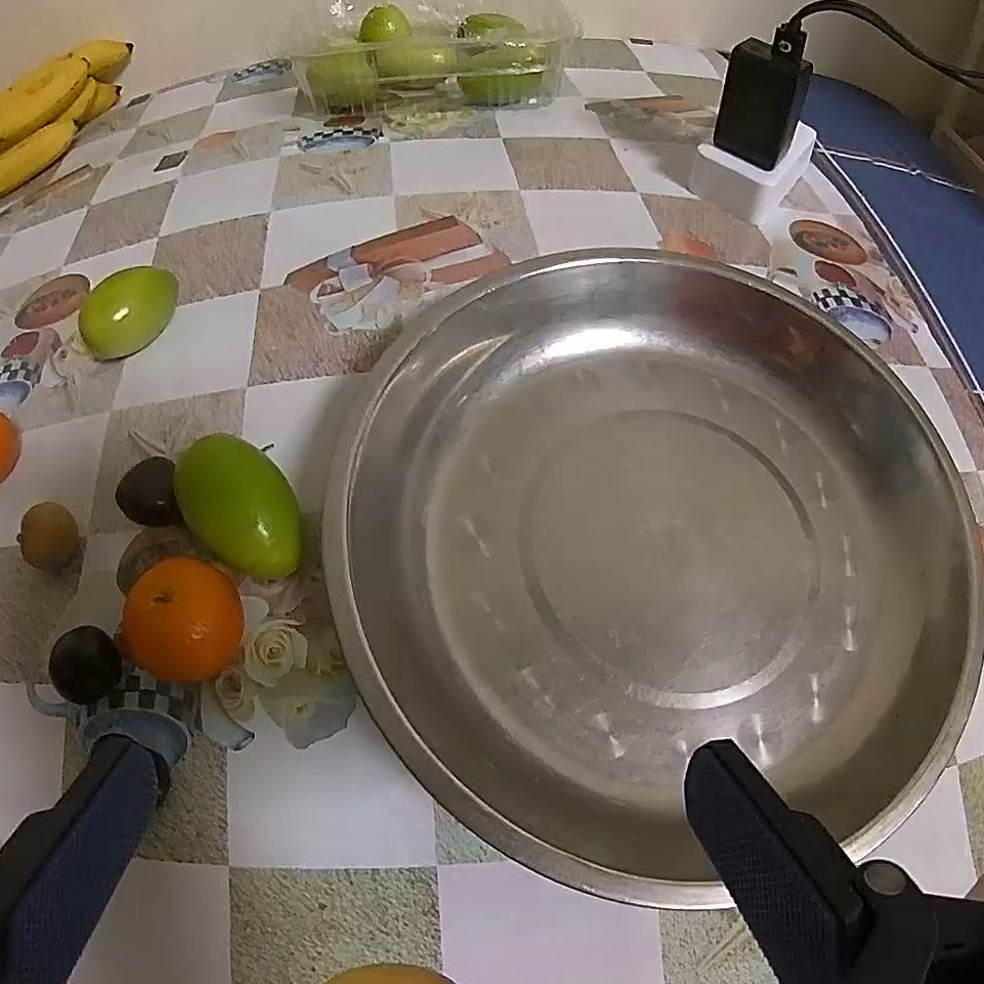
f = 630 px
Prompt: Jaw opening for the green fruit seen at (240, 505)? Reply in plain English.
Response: The true width of the green fruit seen at (240, 505) is 1.4 in.

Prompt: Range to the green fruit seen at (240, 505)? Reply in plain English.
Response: From the look of it, the green fruit seen at (240, 505) is 7.6 in from the camera.

